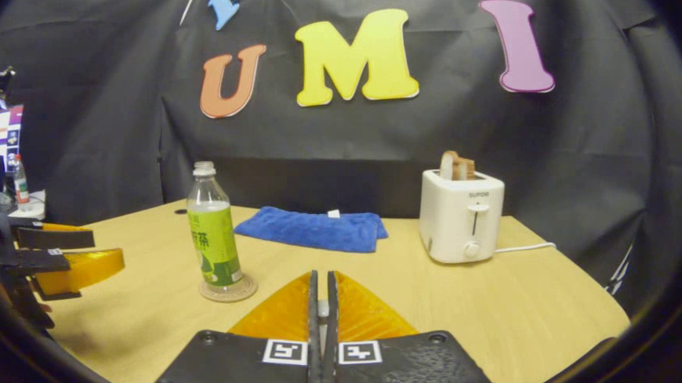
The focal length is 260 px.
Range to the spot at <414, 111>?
574 mm
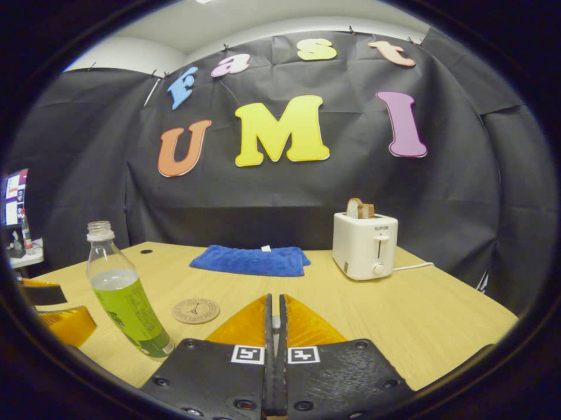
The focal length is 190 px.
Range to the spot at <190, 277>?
422 mm
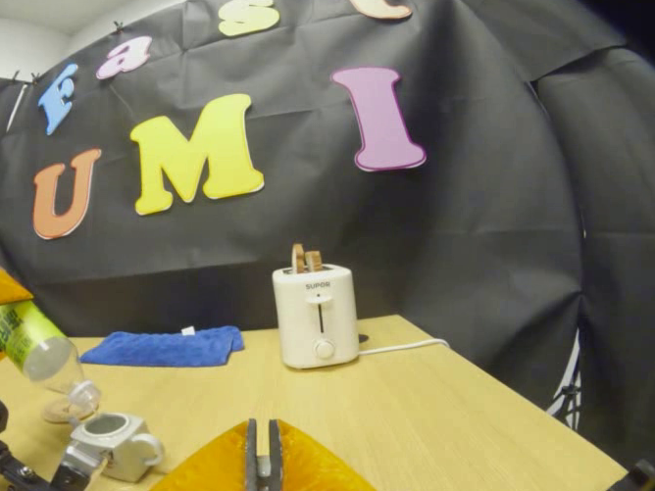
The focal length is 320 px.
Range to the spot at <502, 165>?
614 mm
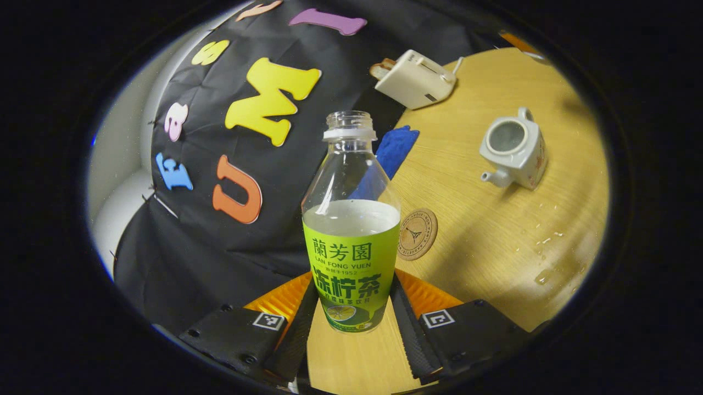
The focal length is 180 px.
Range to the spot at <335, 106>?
486 mm
